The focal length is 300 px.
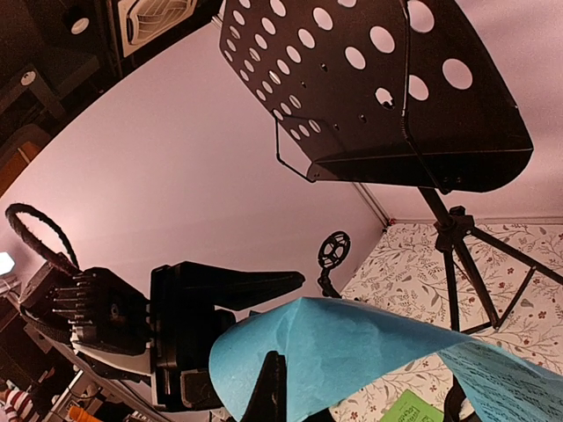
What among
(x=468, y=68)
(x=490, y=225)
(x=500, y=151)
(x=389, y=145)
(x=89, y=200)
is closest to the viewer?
(x=468, y=68)

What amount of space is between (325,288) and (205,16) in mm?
3847

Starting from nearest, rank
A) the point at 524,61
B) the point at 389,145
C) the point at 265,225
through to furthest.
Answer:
the point at 389,145
the point at 524,61
the point at 265,225

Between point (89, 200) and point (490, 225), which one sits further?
point (89, 200)

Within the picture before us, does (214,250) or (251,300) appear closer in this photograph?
(251,300)

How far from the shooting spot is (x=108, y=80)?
302.9 cm

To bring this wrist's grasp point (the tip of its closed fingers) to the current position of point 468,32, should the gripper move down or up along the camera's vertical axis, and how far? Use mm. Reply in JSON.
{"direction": "up", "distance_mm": 148}

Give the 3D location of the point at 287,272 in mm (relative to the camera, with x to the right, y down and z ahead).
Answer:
(3, 40, 184)

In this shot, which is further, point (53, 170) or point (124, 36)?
point (124, 36)

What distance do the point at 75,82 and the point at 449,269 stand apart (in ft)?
11.865

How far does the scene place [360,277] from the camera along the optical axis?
2.971ft

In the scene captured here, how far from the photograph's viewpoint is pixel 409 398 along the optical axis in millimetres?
466

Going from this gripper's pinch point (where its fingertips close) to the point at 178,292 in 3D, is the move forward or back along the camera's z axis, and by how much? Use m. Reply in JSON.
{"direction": "forward", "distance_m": 0.088}

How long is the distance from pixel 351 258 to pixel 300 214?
253 millimetres

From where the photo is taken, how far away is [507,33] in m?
0.349

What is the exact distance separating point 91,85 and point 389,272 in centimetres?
363.9

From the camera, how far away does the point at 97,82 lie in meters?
2.864

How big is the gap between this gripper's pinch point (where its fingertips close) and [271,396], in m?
0.028

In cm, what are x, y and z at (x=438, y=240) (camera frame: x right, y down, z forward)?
(21.2, 4.2, 37.0)

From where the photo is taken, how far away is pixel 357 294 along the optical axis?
2.780ft

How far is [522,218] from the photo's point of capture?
1.883 feet

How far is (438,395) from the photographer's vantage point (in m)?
0.428

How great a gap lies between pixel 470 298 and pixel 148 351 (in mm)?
630

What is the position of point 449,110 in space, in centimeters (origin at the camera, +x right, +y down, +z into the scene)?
(11.6, -6.9, 18.0)

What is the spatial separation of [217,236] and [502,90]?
0.800 metres

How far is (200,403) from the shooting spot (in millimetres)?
141

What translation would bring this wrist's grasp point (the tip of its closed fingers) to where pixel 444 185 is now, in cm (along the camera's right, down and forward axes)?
(11.7, -6.9, 10.4)
